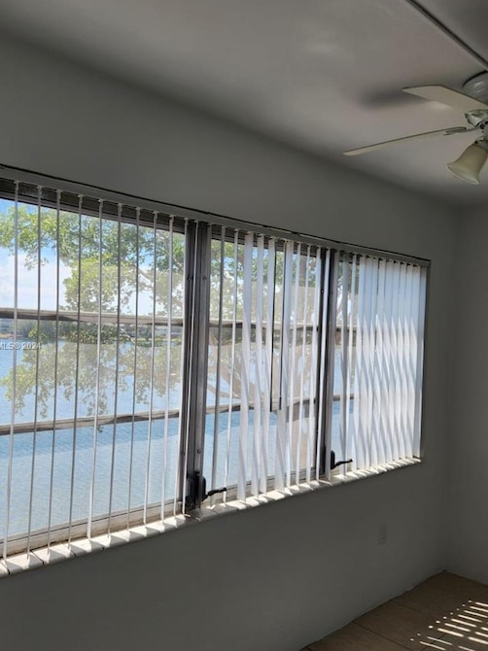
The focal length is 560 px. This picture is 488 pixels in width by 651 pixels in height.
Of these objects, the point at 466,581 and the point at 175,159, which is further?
the point at 466,581

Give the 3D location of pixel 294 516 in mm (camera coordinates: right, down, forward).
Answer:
(249, 952, 2749)

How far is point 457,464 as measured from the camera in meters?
3.89

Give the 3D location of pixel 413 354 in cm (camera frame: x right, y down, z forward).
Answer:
(108, 18, 357)

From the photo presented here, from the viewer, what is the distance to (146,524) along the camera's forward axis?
7.09 feet

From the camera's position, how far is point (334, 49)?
67.5 inches

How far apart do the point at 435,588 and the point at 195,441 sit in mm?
2299

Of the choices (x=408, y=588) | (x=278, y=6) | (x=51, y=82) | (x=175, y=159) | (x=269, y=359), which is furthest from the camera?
(x=408, y=588)

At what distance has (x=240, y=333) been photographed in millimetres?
2489

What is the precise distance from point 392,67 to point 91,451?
1632 millimetres

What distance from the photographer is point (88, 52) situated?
1.80 m

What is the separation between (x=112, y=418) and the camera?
2.01 m

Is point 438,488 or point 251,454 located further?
point 438,488

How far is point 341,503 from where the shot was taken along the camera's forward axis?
3.04m

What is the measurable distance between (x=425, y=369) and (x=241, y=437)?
169cm

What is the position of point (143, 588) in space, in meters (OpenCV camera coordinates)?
(-0.39, 1.02, 2.11)

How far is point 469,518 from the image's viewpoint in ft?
12.5

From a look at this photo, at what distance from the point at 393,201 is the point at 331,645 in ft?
8.15

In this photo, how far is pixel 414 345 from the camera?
11.7ft

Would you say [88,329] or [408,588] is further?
[408,588]

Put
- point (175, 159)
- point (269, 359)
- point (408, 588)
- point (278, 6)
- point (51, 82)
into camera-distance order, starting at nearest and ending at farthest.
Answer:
point (278, 6) < point (51, 82) < point (175, 159) < point (269, 359) < point (408, 588)

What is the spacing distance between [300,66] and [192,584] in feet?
6.59

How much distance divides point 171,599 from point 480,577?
2500mm
